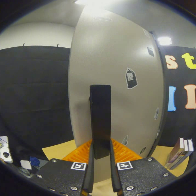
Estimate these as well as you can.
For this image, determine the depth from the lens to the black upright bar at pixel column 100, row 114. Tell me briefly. About 11 centimetres.
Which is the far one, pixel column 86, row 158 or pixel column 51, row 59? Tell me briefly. Pixel column 51, row 59 is further away.
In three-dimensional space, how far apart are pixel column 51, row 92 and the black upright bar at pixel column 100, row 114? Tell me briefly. About 113 centimetres.
